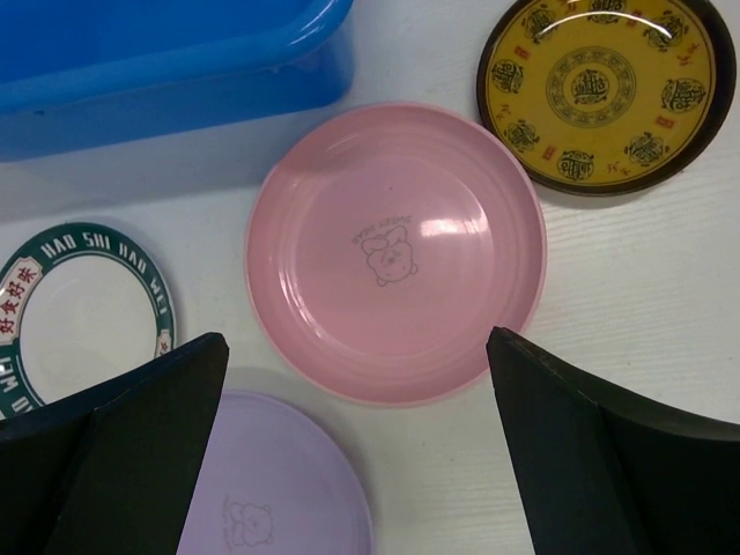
How far would my fingertips travel in a straight line to get to the pink plate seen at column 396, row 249?
A. 75.8 centimeters
B. 17.7 centimeters
C. 36.6 centimeters
D. 157.1 centimeters
B.
